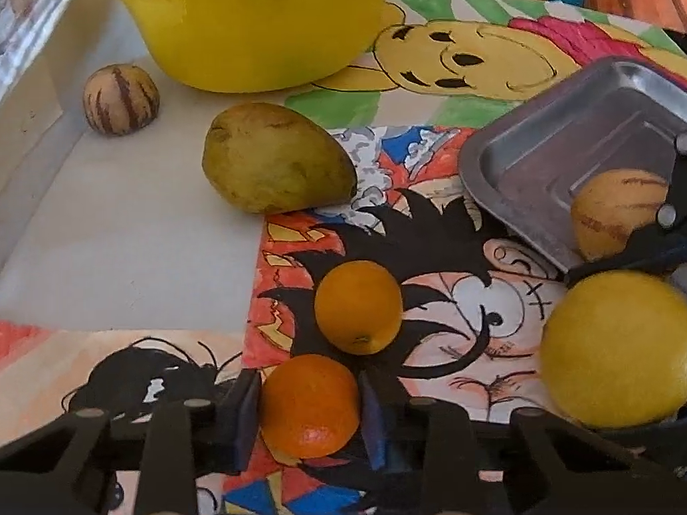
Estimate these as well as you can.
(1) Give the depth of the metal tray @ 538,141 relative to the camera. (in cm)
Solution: ~25.2 cm.
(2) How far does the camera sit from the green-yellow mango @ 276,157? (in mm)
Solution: ~209 mm.
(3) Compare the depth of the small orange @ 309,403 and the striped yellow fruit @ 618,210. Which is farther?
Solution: The striped yellow fruit.
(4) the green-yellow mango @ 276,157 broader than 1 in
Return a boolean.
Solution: True
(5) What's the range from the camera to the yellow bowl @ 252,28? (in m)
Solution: ~0.252 m.
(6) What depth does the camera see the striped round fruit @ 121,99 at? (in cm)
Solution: ~28.5 cm.
